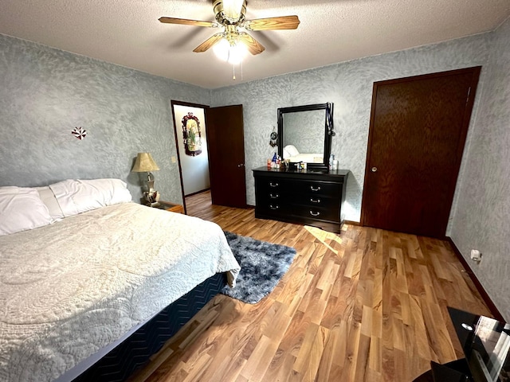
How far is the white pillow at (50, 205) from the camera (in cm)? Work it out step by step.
Edges: (42, 186), (59, 220)
Physical size ≈ 34.8 cm
Size in the image = √((59 - 42)² + (220 - 186)²) = 38 px
Focal length ≈ 210 px
Depth = focal length × physical size / size in the image = 210 × 34.8 / 38 = 192.3 cm
